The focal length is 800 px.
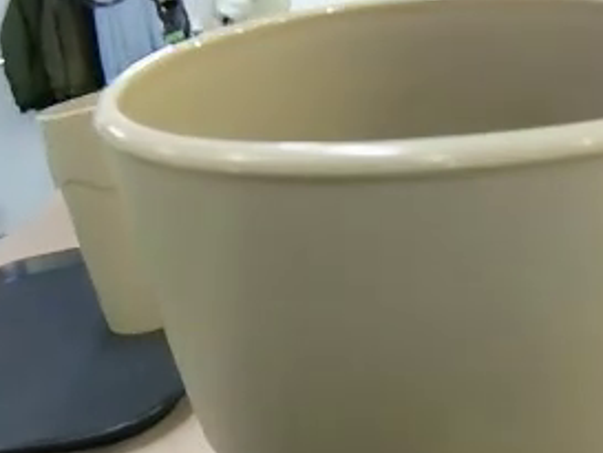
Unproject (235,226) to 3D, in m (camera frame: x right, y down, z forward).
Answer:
(-0.006, 0.000, 0.068)

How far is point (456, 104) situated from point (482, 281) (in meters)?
0.070

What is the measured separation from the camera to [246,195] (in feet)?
0.216

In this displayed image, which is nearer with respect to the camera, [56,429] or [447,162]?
[447,162]

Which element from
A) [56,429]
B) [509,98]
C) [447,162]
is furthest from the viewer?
[56,429]

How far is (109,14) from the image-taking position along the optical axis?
3.940 m

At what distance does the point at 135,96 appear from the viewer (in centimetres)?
10.2

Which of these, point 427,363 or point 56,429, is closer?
point 427,363

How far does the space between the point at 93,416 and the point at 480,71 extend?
0.373 meters

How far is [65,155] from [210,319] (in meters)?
0.450

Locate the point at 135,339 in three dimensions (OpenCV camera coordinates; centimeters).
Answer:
(-11.4, 7.5, 53.6)

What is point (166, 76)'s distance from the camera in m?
0.109

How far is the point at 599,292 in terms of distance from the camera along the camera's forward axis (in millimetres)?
65

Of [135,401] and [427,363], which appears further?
[135,401]

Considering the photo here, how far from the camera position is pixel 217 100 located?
117 mm

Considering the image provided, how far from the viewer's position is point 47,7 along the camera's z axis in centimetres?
375.8

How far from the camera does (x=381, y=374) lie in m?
0.071

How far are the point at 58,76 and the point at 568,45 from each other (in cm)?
402.7

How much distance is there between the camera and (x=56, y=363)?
20.67 inches

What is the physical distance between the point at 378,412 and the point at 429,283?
0.62 inches

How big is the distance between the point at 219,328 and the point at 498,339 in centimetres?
2.7

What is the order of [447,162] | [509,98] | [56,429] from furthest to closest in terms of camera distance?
[56,429], [509,98], [447,162]

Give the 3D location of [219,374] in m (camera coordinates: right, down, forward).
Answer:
(-0.009, 0.015, 0.082)
